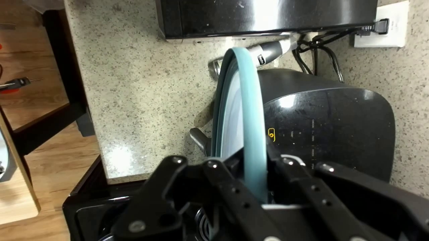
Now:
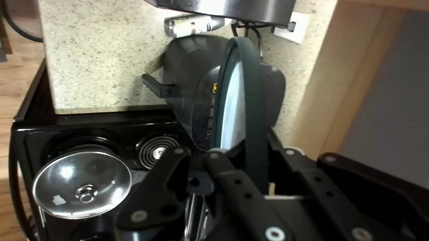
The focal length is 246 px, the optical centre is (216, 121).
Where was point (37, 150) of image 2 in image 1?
[88, 227]
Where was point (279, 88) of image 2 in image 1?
[383, 122]
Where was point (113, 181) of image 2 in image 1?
out of view
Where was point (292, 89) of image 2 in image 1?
[408, 120]
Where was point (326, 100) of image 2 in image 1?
out of view
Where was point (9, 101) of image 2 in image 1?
hidden
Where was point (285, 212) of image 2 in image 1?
on the gripper
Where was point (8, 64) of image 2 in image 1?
hidden
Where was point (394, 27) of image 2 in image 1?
out of view
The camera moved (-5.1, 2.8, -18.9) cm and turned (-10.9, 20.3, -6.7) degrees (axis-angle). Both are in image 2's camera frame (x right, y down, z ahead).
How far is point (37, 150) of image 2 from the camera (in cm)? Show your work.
Match in image 1: (88, 227)
Lens distortion: small
Without the rotation = (88, 227) rotated by (10.9, -20.3, 6.7) degrees = (-53, 174)
Parallax in x = -53 - 37 = -90 px
Pixels from centre = -53 - 216 = -269 px
Depth = (focal length × move right - pixels from centre × move ahead) / parallax = (246 × (-5.1) - (-269) × (-18.9)) / (-90) = (-1254.6 - 5084.1) / (-90) = -6338.7 / (-90) = 70.4 cm
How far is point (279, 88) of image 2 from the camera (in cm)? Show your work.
Match in image 1: (383, 122)
Lens distortion: small
Without the rotation = (383, 122) rotated by (10.9, -20.3, 6.7) degrees = (279, 90)
Parallax in y = 90 - 88 = 2 px, too small to triangulate
Depth ≈ 64.3 cm
